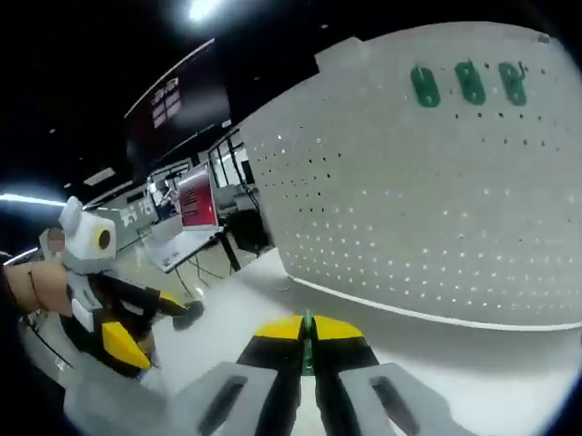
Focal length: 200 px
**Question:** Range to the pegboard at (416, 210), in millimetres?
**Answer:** approx. 199 mm

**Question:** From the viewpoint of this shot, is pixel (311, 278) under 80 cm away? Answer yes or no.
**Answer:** yes

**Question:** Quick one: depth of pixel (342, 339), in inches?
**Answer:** approx. 2.9 in

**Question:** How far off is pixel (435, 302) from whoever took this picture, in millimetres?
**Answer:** approx. 211 mm

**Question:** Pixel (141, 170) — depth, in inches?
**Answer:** approx. 25.7 in

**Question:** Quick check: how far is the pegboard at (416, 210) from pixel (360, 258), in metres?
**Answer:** approx. 0.123 m

